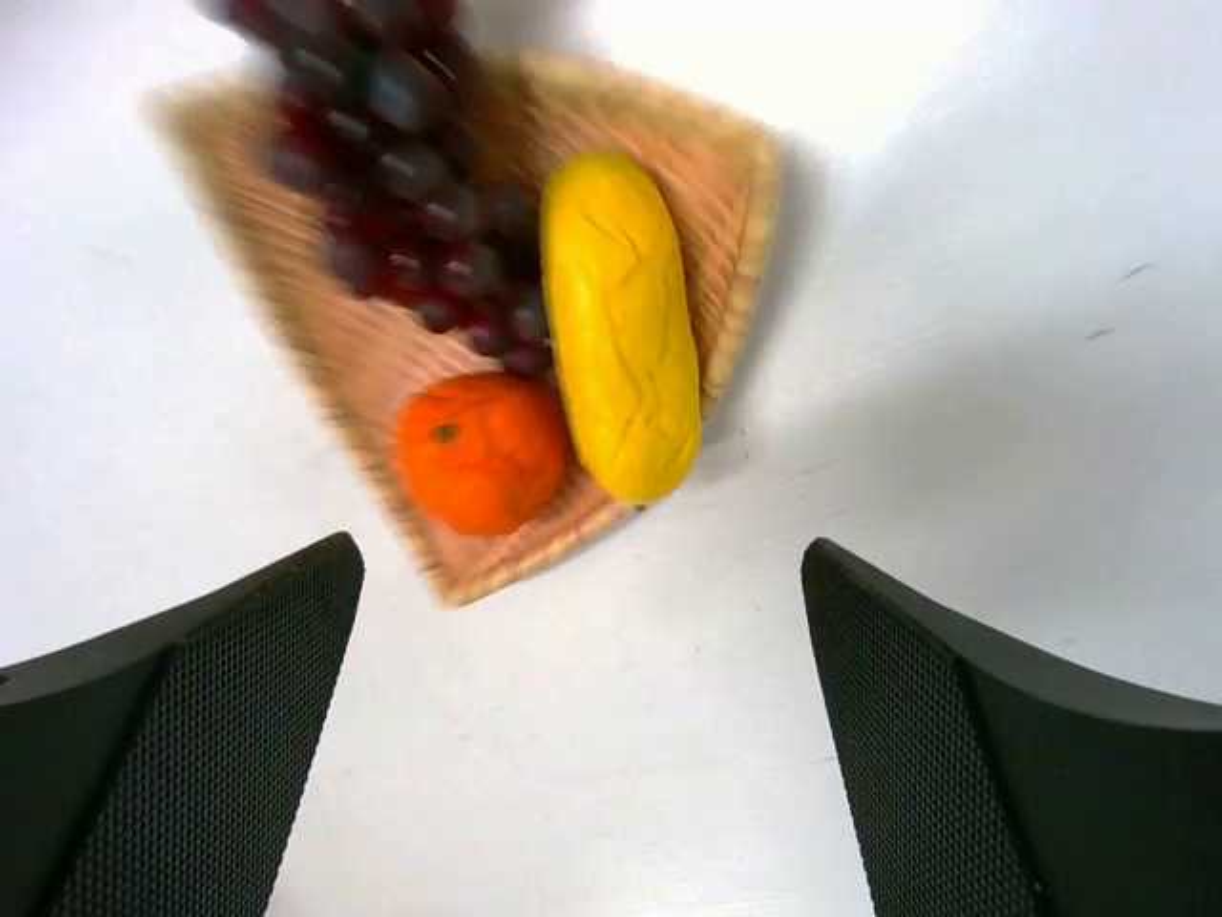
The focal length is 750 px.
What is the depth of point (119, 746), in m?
0.078
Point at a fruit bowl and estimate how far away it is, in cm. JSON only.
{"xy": [541, 109], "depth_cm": 29.0}
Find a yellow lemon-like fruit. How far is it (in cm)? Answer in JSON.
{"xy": [613, 266], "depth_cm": 25.7}
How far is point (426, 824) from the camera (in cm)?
47.9
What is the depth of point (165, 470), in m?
0.481
